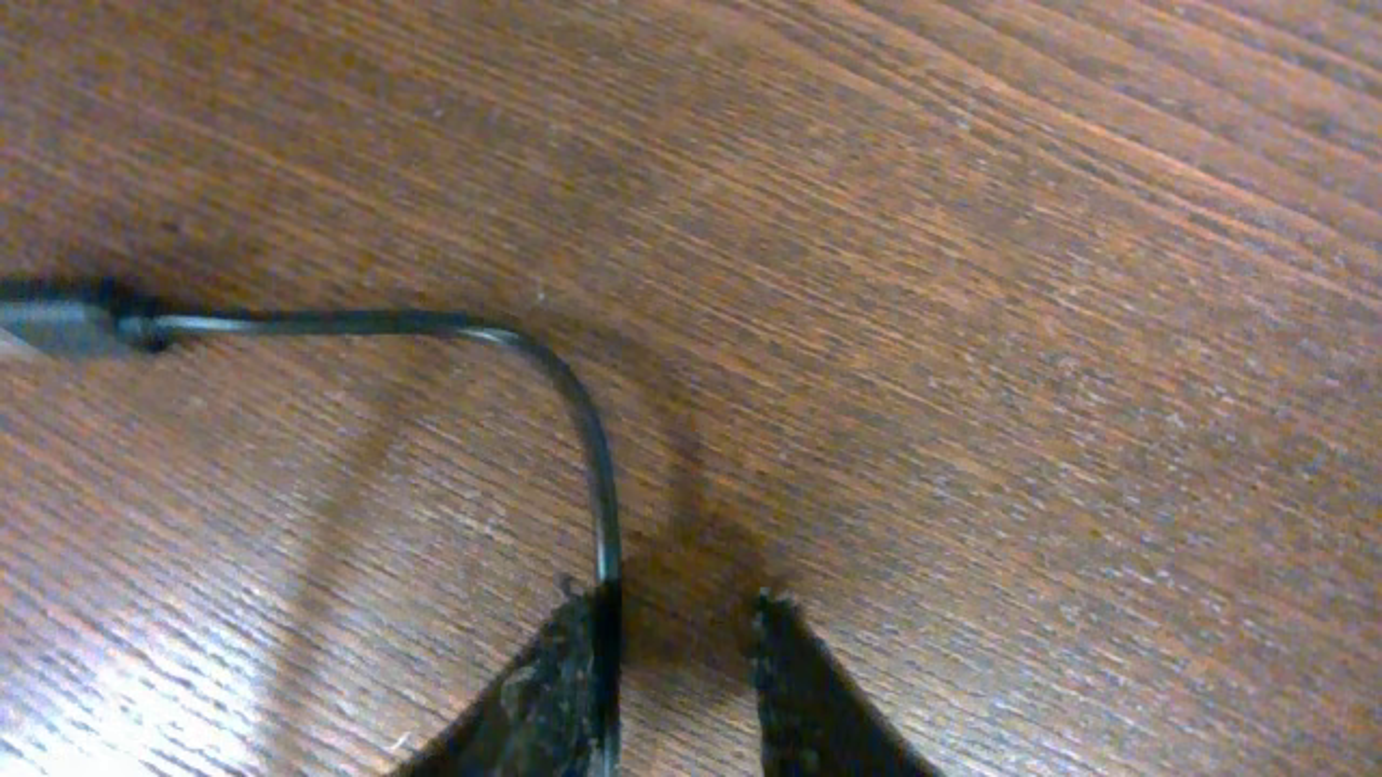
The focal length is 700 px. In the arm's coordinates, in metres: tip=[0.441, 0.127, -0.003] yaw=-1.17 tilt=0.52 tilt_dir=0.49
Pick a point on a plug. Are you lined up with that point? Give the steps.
Plug: pixel (78, 320)
Where the gripper would land: (688, 624)
Error right in the picture ≈ -0.087 m
Error up in the picture ≈ 0.042 m
Picture right, in the arm's axes = (cos(yaw), sin(yaw)) = (cos(-1.17), sin(-1.17)) = (0.390, -0.921)
Picture up, in the arm's axes = (-sin(yaw), cos(yaw)) = (0.921, 0.390)
Move = error right * picture right + error up * picture up = -0.087 * (0.390, -0.921) + 0.042 * (0.921, 0.390) = (0.005, 0.097) m
Target = tip + move = (0.441, 0.127) + (0.005, 0.097) = (0.446, 0.224) m
Distance to move = sqrt(0.005^2 + 0.097^2) = 0.097 m
Lined up (within 0.02 m)? 0.097 >= 0.02, so no
